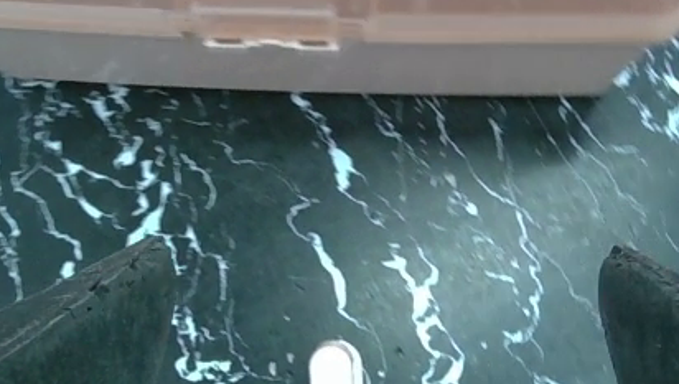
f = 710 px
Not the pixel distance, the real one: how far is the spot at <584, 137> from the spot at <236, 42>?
A string stretched from the spot at <584, 137> to the spot at <236, 42> would measure 8.9 in.
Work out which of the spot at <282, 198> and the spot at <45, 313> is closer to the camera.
Out of the spot at <282, 198> and the spot at <45, 313>, closest to the camera is the spot at <45, 313>.
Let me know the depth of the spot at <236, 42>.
Looking through the camera, the spot at <236, 42> is about 14.2 in away.
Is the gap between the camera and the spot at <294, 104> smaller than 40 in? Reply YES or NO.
YES
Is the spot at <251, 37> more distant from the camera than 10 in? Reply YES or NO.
YES
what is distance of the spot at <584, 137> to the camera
The depth of the spot at <584, 137> is 17.4 in.
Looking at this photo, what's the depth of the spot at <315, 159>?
In this image, the depth of the spot at <315, 159> is roughly 17.8 in.
